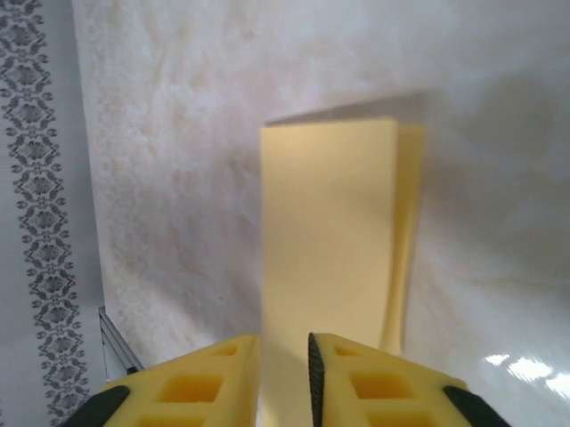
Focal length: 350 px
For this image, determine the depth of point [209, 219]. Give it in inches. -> 10.3 inches
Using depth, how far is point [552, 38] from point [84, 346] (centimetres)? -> 79.1 centimetres
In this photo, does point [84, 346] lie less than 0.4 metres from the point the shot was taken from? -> no
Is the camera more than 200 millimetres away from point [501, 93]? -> no
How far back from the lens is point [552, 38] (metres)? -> 0.093 metres
